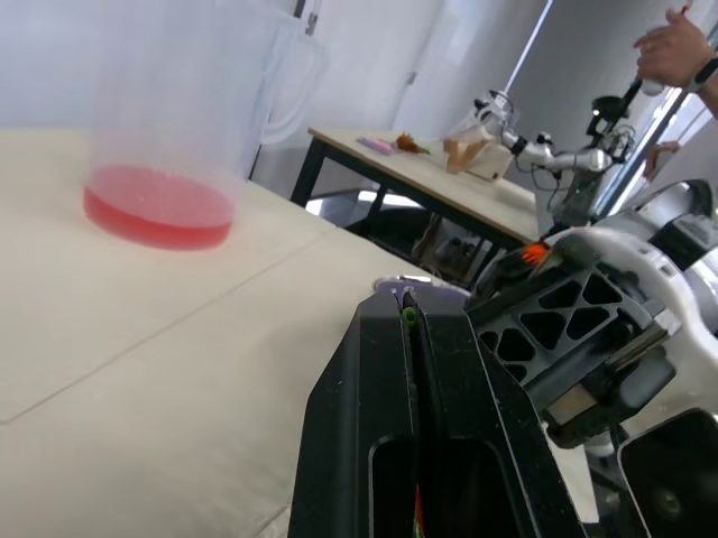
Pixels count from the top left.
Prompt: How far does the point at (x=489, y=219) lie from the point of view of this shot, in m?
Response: 1.185 metres

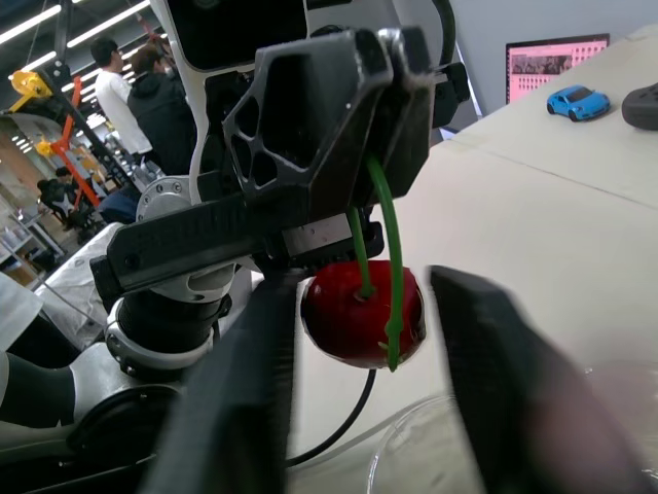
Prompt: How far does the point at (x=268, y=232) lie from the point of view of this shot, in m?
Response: 0.110 metres

